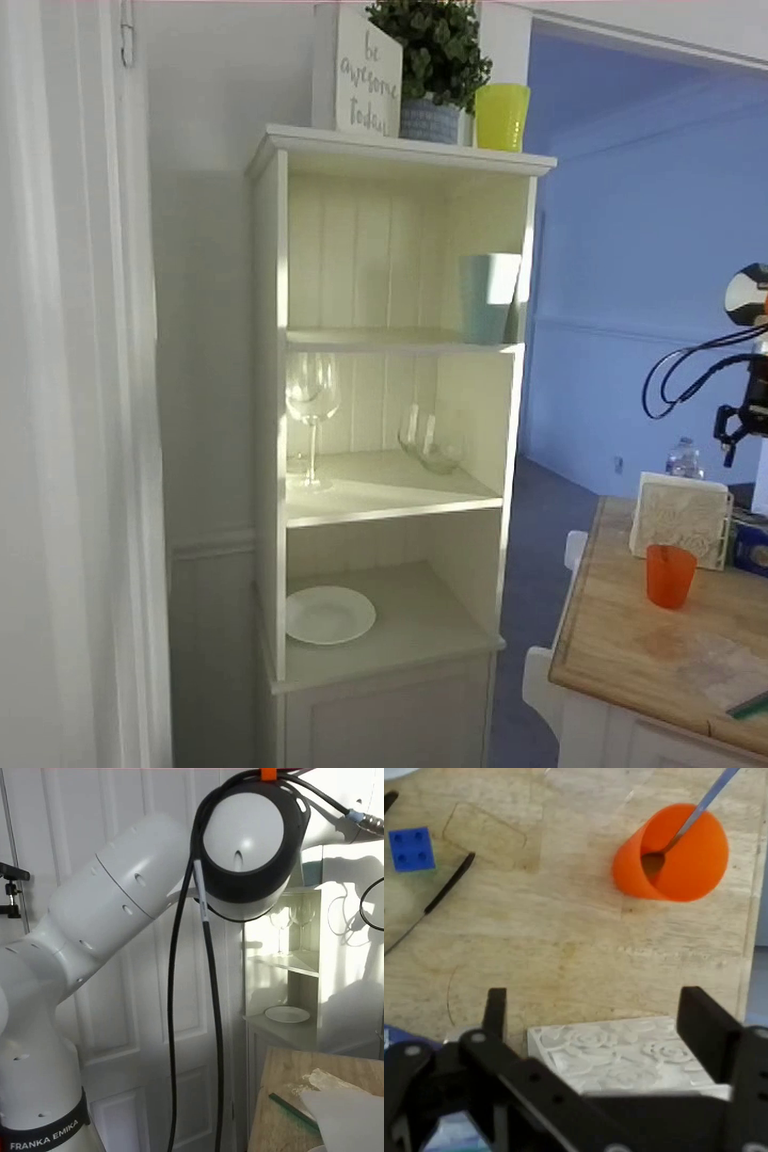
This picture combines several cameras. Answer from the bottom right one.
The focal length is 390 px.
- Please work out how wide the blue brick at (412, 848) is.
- 1.3 inches
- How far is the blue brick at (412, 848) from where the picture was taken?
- 12.4 inches
